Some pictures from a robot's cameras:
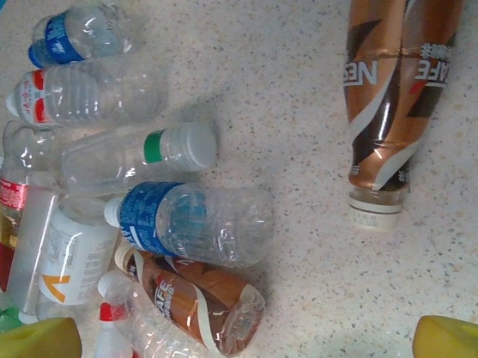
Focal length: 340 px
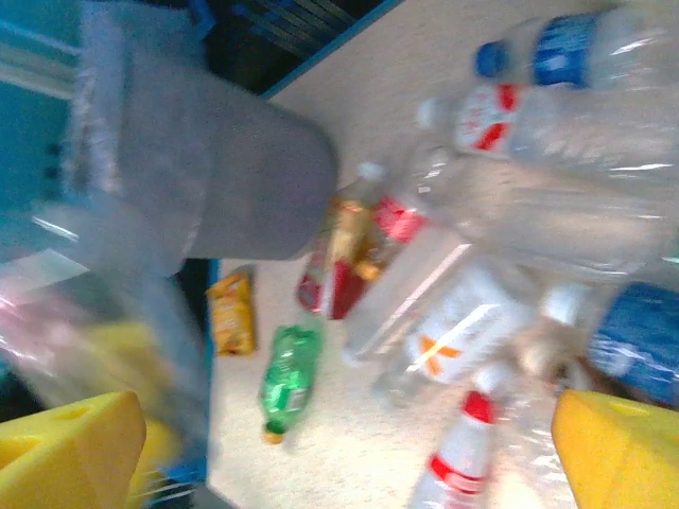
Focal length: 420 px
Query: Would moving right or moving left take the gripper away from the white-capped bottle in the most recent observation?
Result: Left
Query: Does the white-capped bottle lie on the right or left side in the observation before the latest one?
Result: Left
